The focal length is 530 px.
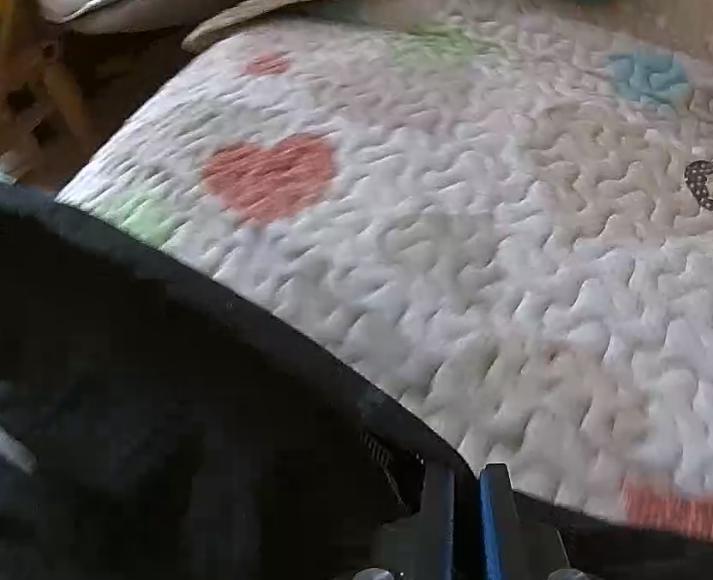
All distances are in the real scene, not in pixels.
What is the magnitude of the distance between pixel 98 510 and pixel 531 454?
187mm

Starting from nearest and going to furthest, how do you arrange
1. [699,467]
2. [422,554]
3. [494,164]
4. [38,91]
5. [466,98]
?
1. [422,554]
2. [699,467]
3. [494,164]
4. [466,98]
5. [38,91]

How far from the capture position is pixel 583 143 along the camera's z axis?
0.29 m

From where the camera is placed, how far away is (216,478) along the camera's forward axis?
18.4 cm

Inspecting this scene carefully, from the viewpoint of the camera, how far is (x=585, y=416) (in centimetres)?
20.8

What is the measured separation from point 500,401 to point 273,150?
0.22 meters

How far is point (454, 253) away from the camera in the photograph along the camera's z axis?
26.7cm

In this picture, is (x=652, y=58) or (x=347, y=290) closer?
(x=347, y=290)

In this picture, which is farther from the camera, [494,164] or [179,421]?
[494,164]

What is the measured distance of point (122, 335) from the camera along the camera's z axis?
0.20m

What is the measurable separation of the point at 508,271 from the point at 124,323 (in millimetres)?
179

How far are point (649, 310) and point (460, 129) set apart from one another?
0.16 m

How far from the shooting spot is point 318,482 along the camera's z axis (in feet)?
0.60

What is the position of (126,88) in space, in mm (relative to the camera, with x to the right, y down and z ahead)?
(-550, -467, 1086)

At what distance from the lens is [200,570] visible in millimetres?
178

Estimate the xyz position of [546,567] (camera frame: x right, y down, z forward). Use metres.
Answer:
(0.031, 0.047, 0.076)

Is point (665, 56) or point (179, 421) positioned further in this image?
point (665, 56)

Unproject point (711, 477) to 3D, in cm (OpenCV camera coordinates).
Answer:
(14.8, 7.8, 17.6)

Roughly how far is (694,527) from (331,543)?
14.8 cm

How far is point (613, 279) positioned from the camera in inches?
9.39

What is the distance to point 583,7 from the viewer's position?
32.6 cm

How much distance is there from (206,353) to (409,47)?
30.4cm

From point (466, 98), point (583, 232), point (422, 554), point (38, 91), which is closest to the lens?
point (422, 554)
